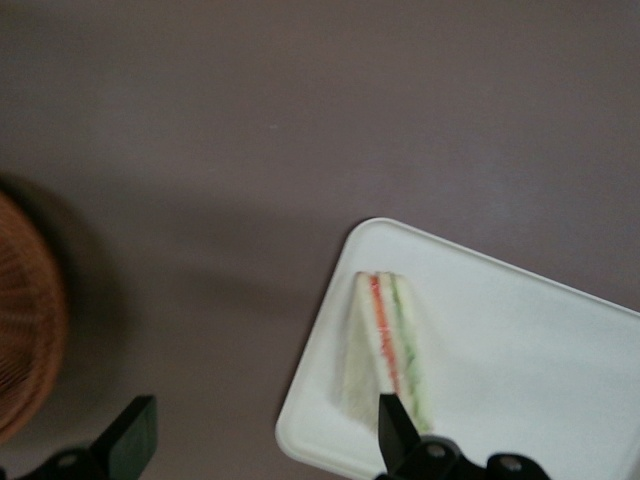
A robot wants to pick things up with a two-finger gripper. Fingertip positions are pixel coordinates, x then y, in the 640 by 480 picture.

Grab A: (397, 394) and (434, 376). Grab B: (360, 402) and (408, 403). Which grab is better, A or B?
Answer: A

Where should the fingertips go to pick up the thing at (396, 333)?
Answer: [[347, 385], [449, 376]]

